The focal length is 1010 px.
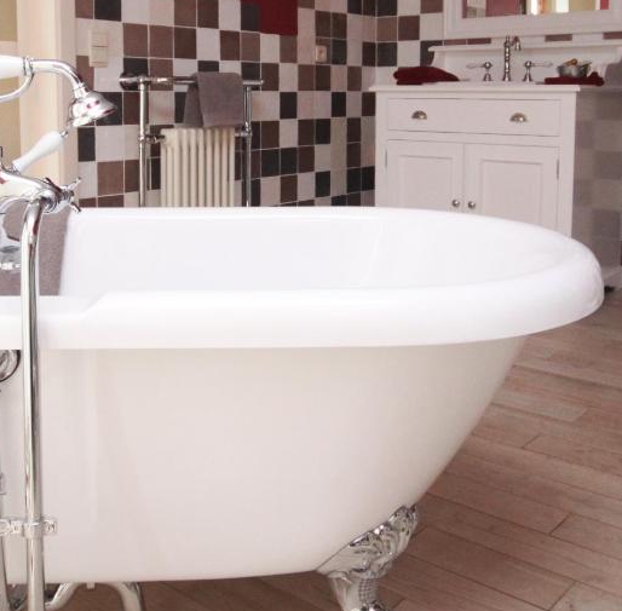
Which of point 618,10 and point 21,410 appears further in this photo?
point 618,10

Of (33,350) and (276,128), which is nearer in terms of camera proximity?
(33,350)

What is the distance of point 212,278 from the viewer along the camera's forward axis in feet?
6.85

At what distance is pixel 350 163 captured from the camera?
195 inches

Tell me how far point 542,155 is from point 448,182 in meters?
0.42

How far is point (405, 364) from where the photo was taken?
1.37m

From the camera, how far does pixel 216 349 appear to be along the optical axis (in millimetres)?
1291

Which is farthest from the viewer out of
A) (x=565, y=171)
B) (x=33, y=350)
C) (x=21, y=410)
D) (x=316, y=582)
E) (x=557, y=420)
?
(x=565, y=171)

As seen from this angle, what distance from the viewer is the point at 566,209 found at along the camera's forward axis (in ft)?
12.5

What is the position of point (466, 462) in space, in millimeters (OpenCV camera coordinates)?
(372, 377, 2413)

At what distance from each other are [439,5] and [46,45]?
6.51 feet

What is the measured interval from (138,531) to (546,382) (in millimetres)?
1869

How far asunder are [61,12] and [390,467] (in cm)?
255

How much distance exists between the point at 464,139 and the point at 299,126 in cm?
88

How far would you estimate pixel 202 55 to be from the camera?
4029 millimetres

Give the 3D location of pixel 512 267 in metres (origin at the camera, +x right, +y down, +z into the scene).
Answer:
(0.35, -0.06, 1.73)

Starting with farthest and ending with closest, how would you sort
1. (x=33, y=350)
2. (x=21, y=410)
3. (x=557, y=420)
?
(x=557, y=420), (x=21, y=410), (x=33, y=350)

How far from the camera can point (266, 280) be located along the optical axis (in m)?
2.09

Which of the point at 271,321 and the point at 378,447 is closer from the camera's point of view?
the point at 271,321

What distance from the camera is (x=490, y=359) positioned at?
1493 mm

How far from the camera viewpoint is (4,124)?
3.51 m

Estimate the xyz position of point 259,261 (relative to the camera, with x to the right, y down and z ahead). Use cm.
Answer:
(-11, -9, 210)

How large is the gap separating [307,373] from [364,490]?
0.75ft
